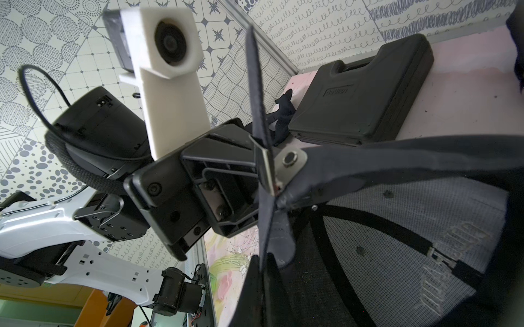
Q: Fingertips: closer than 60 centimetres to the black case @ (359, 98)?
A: Yes.
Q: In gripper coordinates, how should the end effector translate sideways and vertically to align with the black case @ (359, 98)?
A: 17.4 centimetres right; 3.4 centimetres up.
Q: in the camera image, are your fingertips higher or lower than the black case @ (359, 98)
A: Lower.
